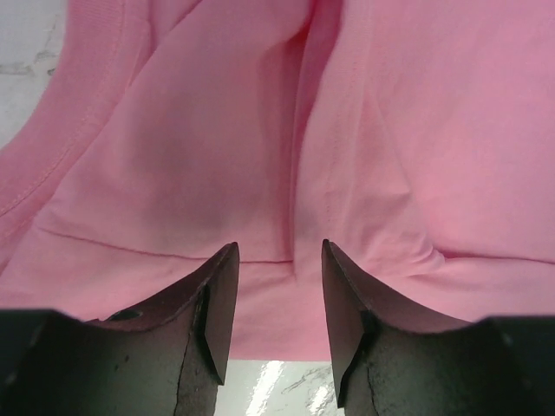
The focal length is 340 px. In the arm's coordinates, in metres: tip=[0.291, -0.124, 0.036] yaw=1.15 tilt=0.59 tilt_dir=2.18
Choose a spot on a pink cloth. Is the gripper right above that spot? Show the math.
Pink cloth: at (384, 127)
Spot straight below the gripper: (260, 226)
Gap right in the picture ~ 0.066 m
Gap up in the picture ~ 0.047 m
Picture right, in the arm's axes = (cos(yaw), sin(yaw)) = (cos(1.15), sin(1.15)) = (0.408, 0.913)
Picture up, in the arm's axes = (-sin(yaw), cos(yaw)) = (-0.913, 0.408)
Move = gap right * picture right + gap up * picture up = 0.066 * (0.408, 0.913) + 0.047 * (-0.913, 0.408) = (-0.016, 0.079) m
New position = tip + move = (0.291, -0.124) + (-0.016, 0.079) = (0.275, -0.045) m
Length of the move = sqrt((-0.016)**2 + 0.079**2) = 0.081 m
Lined up (within 0.02 m)? 0.081 >= 0.02, so no
